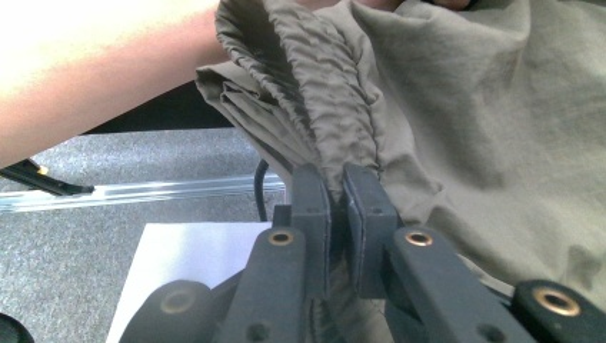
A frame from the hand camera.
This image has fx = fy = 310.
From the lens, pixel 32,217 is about 103.7 centimeters away.
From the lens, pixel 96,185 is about 115.0 centimeters away.
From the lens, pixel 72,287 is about 88.0 centimeters away.
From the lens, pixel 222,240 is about 23.5 centimeters away.
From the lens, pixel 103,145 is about 131.6 centimeters away.
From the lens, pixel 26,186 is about 112.4 centimeters away.
